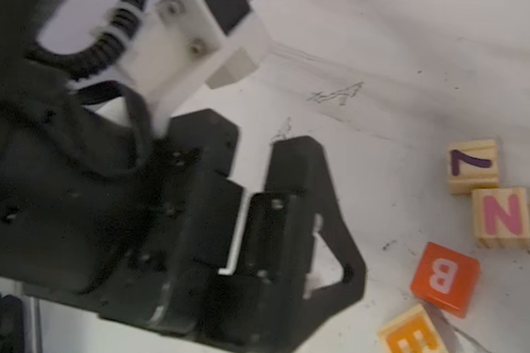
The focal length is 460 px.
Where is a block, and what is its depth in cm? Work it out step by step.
Pixel: (446, 278)
Endpoints: (436, 304), (457, 252)
Apparent span = sqrt((457 - 436)**2 + (304 - 252)**2) = 56 px
Physical span ~ 3.0 cm
Depth = focal length * physical span / apparent span = 460 * 3.0 / 56 = 24.6 cm
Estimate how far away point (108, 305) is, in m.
0.145
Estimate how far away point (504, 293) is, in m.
0.258
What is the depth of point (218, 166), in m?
0.147
